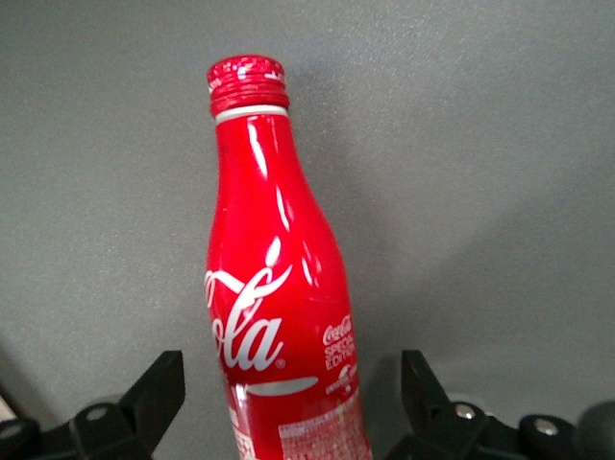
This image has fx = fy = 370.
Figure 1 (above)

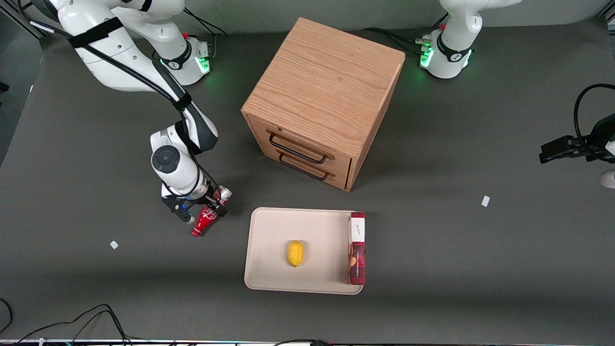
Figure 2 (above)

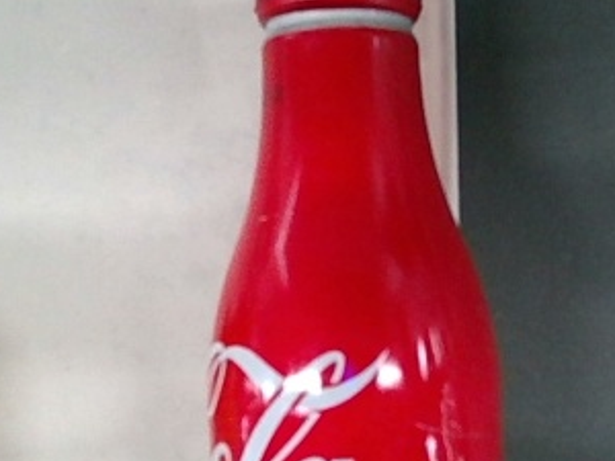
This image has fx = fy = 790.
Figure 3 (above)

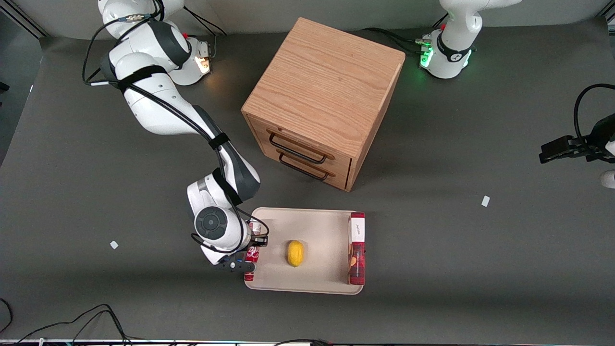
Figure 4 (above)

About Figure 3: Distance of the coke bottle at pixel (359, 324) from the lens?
11.7 centimetres
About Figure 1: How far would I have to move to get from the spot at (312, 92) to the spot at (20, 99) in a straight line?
13.5 centimetres
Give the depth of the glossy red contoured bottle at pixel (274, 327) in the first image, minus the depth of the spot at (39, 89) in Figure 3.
-8.1 centimetres
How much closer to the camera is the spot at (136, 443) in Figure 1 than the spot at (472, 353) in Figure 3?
4.6 centimetres
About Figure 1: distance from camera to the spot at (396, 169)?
15.9 centimetres
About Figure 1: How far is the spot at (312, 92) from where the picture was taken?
15.9 centimetres
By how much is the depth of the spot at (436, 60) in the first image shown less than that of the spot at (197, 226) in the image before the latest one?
3.8 centimetres
